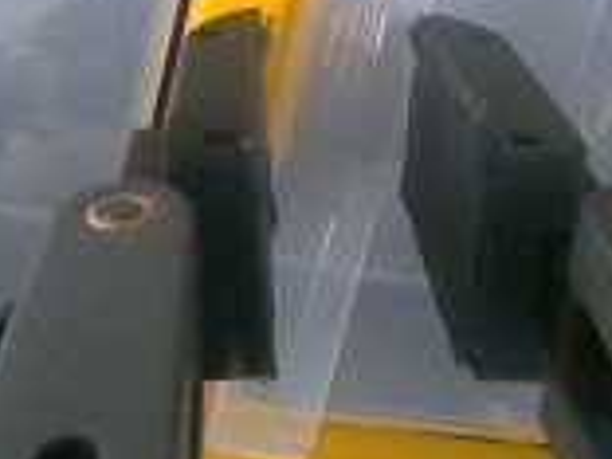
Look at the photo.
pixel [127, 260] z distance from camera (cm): 7.3
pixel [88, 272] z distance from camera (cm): 7.1
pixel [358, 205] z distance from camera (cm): 10.1
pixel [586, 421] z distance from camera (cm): 8.1
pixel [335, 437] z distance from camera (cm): 12.3
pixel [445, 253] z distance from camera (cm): 9.5
